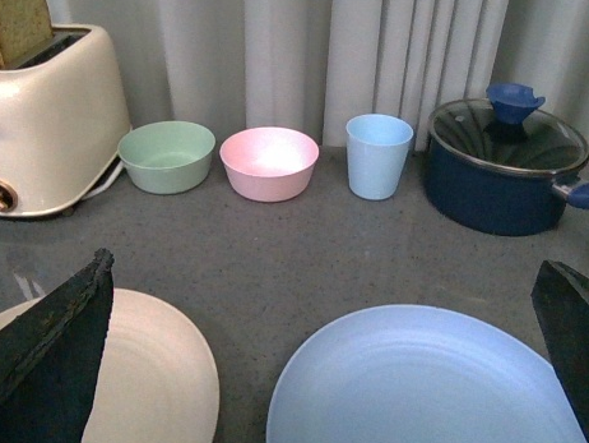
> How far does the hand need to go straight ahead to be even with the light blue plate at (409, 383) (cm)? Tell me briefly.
17.3 centimetres or so.
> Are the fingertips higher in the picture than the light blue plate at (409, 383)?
Yes.
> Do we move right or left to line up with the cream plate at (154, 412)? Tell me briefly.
The answer is left.
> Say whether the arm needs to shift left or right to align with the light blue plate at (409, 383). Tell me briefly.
Looks like right.
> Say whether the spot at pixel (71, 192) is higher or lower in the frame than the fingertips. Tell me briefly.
The spot at pixel (71, 192) is higher in the frame.
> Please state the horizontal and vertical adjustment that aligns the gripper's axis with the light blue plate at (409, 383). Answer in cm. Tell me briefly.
Shift 9.2 centimetres to the right and 27.0 centimetres down.
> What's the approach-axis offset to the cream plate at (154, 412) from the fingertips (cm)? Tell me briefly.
14.3 centimetres.
